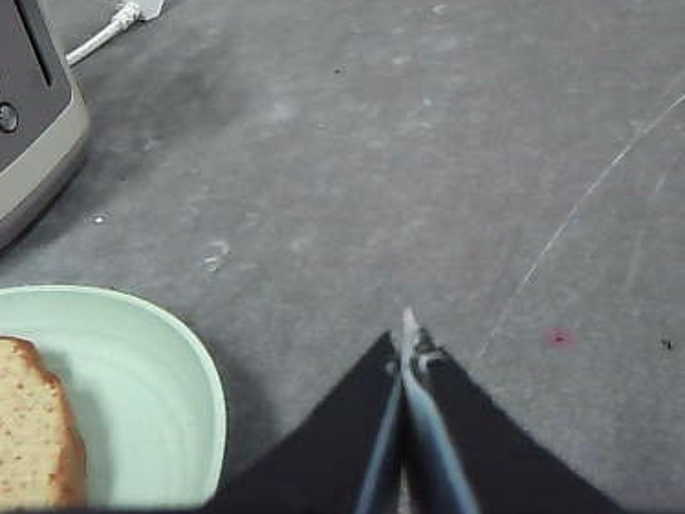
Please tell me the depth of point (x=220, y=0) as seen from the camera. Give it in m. 0.667 meters
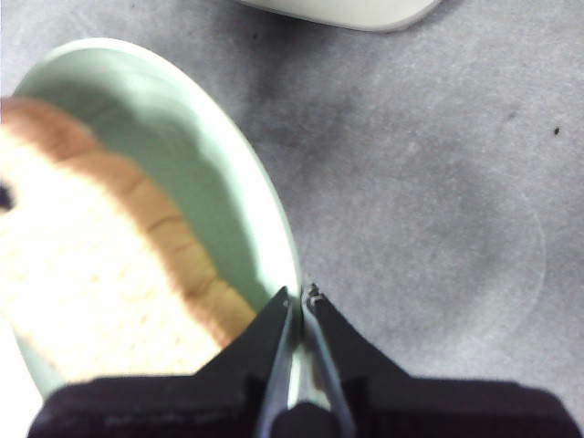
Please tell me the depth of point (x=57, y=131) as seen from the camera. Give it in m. 0.177 meters
